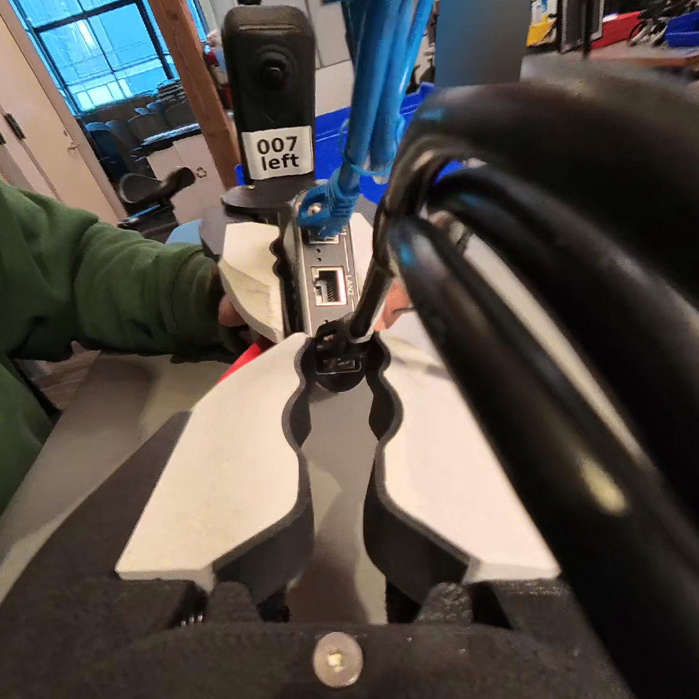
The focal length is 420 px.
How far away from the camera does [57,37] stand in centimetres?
437.2

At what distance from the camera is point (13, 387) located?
1.001ft

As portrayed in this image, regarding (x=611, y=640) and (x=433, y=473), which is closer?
(x=611, y=640)

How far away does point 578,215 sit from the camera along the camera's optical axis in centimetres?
4.8

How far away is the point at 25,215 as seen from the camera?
1.146ft

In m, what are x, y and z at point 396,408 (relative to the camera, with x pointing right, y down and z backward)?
(0.010, 0.014, -0.095)

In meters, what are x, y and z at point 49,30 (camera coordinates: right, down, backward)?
(-2.973, -3.134, -4.331)

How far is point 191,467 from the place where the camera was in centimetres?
7.9

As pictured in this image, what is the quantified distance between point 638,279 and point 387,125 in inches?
2.93

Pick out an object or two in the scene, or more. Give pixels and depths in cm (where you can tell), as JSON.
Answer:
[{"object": "black plug", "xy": [336, 367], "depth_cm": 13.6}, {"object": "blue plug", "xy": [326, 205]}, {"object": "empty port", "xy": [328, 284], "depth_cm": 15.4}]

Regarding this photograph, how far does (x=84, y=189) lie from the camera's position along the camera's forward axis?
3.428 metres

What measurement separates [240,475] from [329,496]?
0.157m

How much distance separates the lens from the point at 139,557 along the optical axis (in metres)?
0.063

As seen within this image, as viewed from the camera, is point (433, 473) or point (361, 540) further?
point (361, 540)

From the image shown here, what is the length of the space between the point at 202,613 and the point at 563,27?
87.86 inches

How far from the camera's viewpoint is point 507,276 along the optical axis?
0.217ft

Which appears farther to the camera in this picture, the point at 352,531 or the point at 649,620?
the point at 352,531

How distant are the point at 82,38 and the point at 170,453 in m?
6.023
